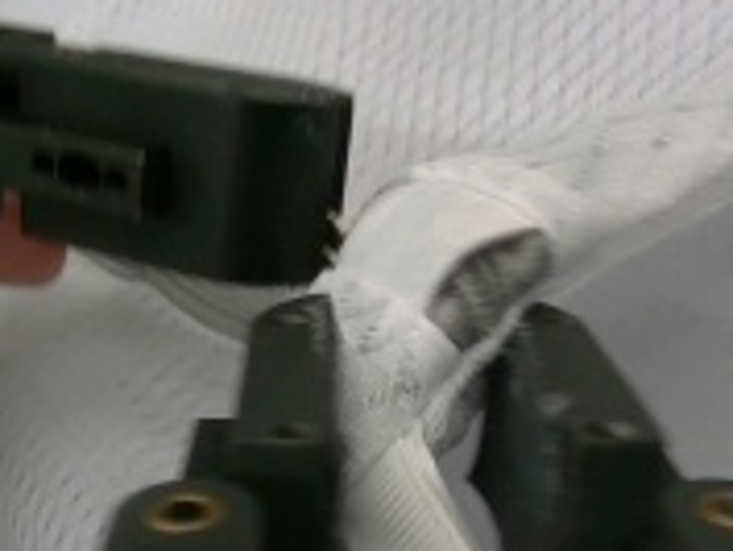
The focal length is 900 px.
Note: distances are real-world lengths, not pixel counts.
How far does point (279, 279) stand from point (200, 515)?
4.4 centimetres

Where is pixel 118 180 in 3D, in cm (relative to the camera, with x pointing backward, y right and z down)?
(-10.9, -3.0, -1.1)

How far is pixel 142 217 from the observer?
0.358 feet

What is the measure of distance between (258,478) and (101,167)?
0.163 feet

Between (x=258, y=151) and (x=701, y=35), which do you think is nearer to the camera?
(x=258, y=151)

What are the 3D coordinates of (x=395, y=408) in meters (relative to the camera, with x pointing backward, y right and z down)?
(-0.093, 0.003, 0.014)

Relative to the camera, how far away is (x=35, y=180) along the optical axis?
10.9 cm

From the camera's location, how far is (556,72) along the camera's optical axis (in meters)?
0.186

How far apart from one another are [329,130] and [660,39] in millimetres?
93

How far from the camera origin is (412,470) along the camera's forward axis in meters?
0.089

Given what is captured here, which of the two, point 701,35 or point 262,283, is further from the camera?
point 701,35

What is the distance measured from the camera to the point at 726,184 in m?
0.128

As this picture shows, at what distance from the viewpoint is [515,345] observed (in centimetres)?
9.5

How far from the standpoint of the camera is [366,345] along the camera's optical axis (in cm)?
9.8

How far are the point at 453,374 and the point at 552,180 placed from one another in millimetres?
38

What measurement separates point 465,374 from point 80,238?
0.170 ft

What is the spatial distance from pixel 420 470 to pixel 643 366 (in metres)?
0.071

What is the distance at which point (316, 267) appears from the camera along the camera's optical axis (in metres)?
0.107

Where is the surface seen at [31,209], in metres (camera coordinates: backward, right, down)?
(-0.114, -0.042, -0.008)

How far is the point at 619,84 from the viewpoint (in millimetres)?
175
